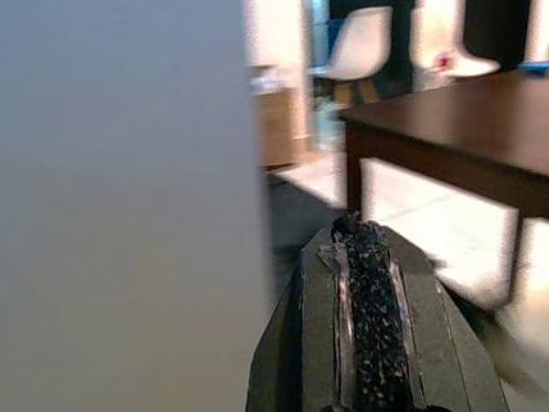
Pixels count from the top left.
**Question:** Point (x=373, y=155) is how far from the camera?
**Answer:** The range from the camera to point (x=373, y=155) is 869 mm.

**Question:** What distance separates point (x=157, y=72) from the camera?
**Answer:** The distance from the camera to point (x=157, y=72) comes out to 508 mm.

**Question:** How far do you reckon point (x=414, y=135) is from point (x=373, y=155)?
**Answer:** In the real scene, point (x=414, y=135) and point (x=373, y=155) are separated by 87 mm, point to point.

